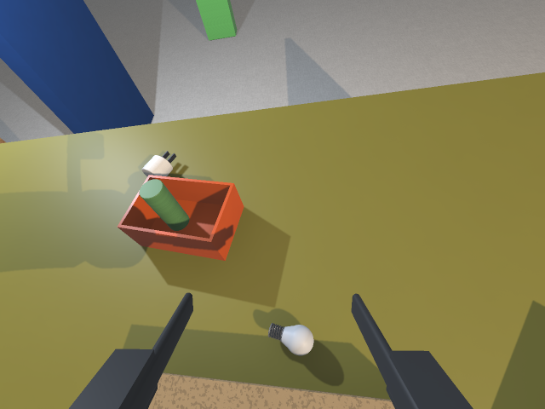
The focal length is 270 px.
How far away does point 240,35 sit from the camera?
6.736ft

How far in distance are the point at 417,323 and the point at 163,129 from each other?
42.3 centimetres

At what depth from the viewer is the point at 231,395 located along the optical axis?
184 mm

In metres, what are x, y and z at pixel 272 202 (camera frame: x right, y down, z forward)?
(0.001, -0.003, 0.319)

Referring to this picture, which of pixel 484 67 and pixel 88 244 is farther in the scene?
pixel 484 67

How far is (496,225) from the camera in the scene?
0.863ft

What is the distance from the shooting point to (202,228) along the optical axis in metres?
0.309

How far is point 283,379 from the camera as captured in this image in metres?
0.219

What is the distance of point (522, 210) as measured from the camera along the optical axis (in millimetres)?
268

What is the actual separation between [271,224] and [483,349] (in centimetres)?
21.0

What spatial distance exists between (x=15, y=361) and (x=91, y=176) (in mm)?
234

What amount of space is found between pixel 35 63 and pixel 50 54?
89mm

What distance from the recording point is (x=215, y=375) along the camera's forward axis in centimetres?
22.7

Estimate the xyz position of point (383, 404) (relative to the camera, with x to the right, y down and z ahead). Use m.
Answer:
(0.070, 0.125, 0.169)

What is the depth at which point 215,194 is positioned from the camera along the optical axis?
0.308 m

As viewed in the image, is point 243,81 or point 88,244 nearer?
point 88,244

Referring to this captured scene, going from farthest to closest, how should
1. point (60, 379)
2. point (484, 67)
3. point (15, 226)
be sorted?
point (484, 67), point (15, 226), point (60, 379)
